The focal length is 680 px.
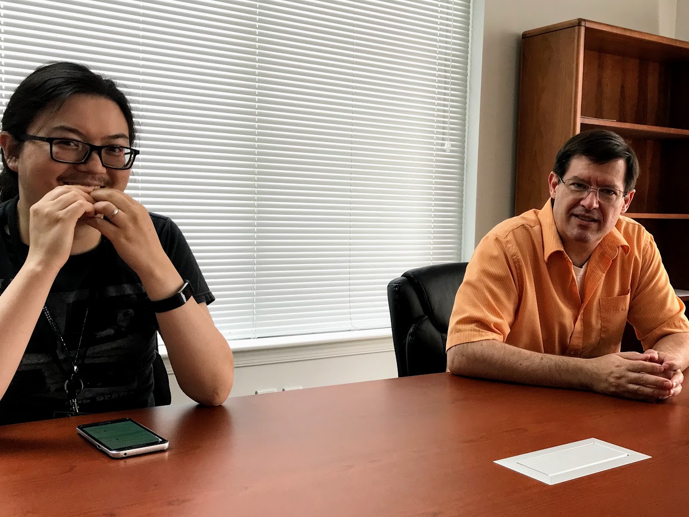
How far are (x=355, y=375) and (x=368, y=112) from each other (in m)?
1.19

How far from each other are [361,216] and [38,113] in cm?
186

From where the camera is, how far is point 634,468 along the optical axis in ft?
3.67

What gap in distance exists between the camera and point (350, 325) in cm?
312

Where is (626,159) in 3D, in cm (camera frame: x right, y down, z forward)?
(85, -30, 205)

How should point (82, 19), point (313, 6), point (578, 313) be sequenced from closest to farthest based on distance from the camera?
point (578, 313) < point (82, 19) < point (313, 6)

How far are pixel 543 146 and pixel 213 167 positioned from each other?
155cm

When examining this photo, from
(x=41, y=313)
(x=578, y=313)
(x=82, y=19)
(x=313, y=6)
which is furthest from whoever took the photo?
(x=313, y=6)

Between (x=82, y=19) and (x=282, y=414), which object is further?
(x=82, y=19)

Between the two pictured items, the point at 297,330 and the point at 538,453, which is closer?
the point at 538,453

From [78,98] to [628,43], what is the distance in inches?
113

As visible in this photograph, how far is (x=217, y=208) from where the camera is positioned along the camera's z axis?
2.73 meters

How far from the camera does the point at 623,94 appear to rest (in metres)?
3.66

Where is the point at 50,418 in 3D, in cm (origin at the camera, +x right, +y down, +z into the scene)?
(-61, 33, 141)

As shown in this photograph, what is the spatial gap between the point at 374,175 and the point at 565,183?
1189 mm

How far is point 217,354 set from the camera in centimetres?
143

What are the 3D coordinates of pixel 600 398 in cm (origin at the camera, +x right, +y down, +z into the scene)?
(59, 32, 157)

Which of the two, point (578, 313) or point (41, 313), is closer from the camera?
point (41, 313)

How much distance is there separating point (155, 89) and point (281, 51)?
1.91 feet

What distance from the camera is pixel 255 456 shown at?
110 centimetres

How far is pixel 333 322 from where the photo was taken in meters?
3.08

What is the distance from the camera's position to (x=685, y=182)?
12.2 feet

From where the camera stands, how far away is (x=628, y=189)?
2.11 meters
